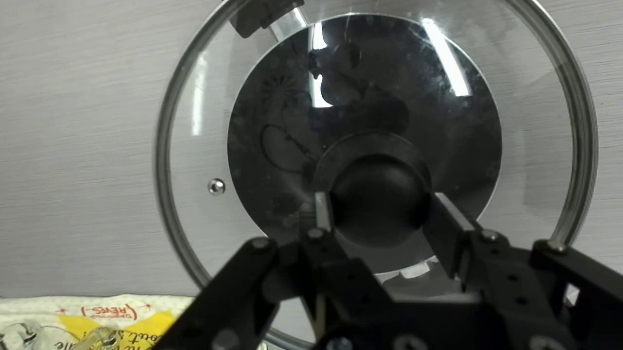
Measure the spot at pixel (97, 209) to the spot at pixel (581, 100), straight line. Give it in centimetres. It's about 56.9 cm.
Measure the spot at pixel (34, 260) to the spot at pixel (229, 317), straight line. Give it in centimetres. It's about 66.2 cm.
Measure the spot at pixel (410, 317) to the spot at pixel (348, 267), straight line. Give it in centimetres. It's about 2.4 cm.
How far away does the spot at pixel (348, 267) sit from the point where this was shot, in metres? Looks like 0.100 m.
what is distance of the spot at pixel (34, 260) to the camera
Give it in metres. Approximately 0.580 m.
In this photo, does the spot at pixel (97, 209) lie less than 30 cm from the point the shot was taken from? No.
